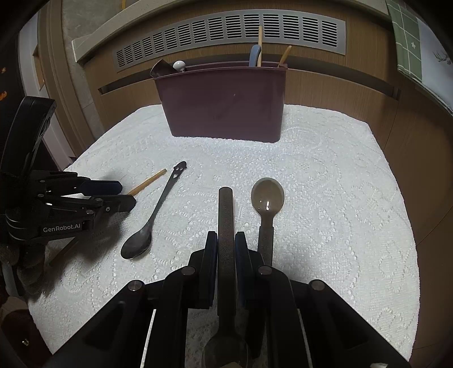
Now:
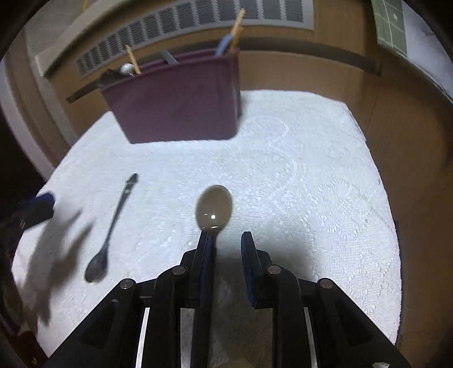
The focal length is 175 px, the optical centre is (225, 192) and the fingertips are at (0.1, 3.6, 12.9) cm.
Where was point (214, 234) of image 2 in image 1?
[270, 216]
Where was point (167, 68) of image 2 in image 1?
[222, 70]
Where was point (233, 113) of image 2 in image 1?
[280, 121]
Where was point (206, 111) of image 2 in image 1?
[257, 114]
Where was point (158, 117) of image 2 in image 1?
[209, 114]
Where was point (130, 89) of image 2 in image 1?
[183, 83]
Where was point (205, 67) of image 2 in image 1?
[260, 75]
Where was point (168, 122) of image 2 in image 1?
[218, 119]
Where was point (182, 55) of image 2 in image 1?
[228, 62]
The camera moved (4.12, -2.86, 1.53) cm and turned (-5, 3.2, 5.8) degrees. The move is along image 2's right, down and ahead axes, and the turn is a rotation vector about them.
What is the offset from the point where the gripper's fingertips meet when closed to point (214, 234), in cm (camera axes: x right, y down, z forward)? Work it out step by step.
In image 1: (270, 216)
Lens distortion: small
Corrected for the turn = (270, 216) rotated by (5, -3.2, -5.8) degrees = (261, 196)
Disparity in x = 261 - 214 = 47 px
Pixels from centre = 261 - 225 = 36 px
Depth = (focal length * move right - pixels from centre * move ahead) / disparity = (175 * 4.12 - 36 * 1.53) / 47 = (721 - 55.08) / 47 = 665.92 / 47 = 14.2 cm
Right of the camera = (x - centre x) * depth / focal length = (214 - 225) * 14.2 / 175 = -0.9 cm
Down from the camera = (y - centre y) * depth / focal length = (234 - 192) * 14.2 / 175 = 3.4 cm
From the fingertips = (right, down, depth) - fingertips = (-0.9, 3.4, 14.2) - (0.1, 3.6, 12.9) = (-1.0, -0.2, 1.3) cm
Would the fingertips close on that exact spot? maybe
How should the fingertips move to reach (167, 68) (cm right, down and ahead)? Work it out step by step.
In image 1: (222, 70)
Lens distortion: too large to triangulate
Depth: about 14.0 cm
Right of the camera: about -6.0 cm
Down from the camera: about -12.8 cm
From the fingertips = (right, down, depth) - fingertips = (-6.0, -12.8, 14.0) - (0.1, 3.6, 12.9) = (-6.1, -16.4, 1.1) cm
Would the fingertips close on that exact spot? no
